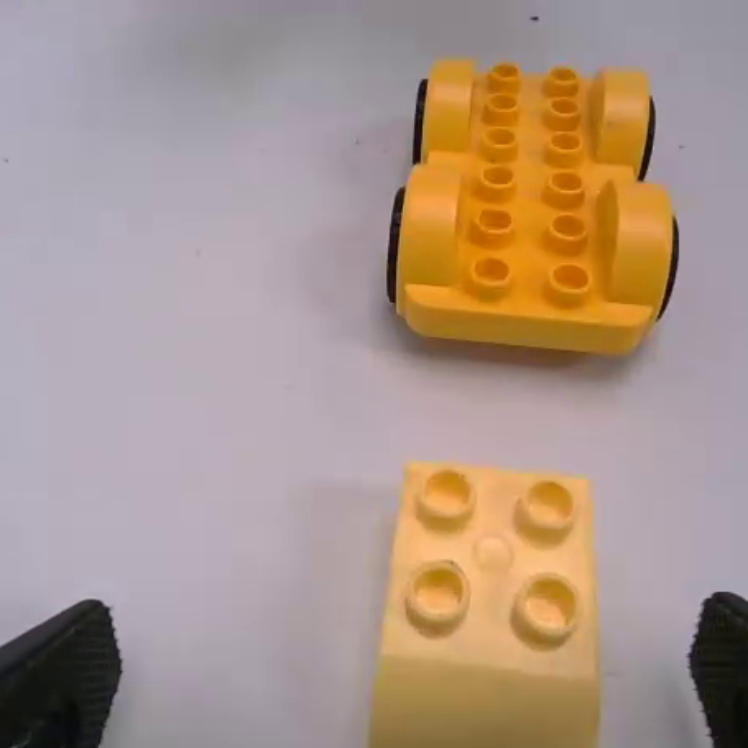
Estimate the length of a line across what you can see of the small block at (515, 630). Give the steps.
Physical span ≈ 3.2 cm
Endpoints: (381, 624), (598, 634)
Apparent span = sqrt((598 - 381)^2 + (634 - 624)^2) = 217 px
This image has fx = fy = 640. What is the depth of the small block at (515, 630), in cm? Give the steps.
Distance = focal length * physical span / apparent span = 640 * 3.2 / 217 = 9.4 cm
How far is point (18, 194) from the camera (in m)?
0.185
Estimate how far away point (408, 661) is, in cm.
9.3
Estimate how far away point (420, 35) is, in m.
0.240
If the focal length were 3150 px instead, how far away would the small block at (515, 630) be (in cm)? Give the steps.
Distance = focal length * physical span / apparent span = 3150 * 3.2 / 217 = 46.5 cm
